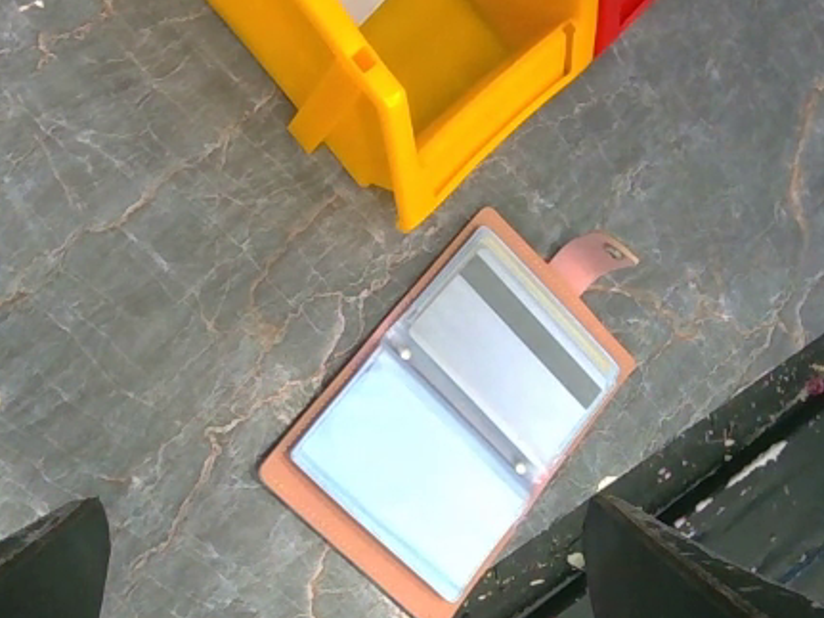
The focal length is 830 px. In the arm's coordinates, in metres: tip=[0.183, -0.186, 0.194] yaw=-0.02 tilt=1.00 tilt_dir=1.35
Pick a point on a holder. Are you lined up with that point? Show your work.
Holder: at (450, 414)
Going straight down, the gripper lands at: (202, 505)
Error right in the image: about 0.102 m
Error up in the image: about 0.038 m
Image right, in the arm's axes = (cos(yaw), sin(yaw)) = (cos(-0.02), sin(-0.02)) = (1.000, -0.020)
Image up, in the arm's axes = (-sin(yaw), cos(yaw)) = (0.020, 1.000)
Move = error right * image right + error up * image up = 0.102 * (1.000, -0.020) + 0.038 * (0.020, 1.000) = (0.103, 0.036) m
Goal = tip + move = (0.183, -0.186) + (0.103, 0.036) = (0.286, -0.150) m
Length of the move = sqrt(0.103^2 + 0.036^2) = 0.109 m
Lined up (within 0.02 m)? 0.109 >= 0.02, so no
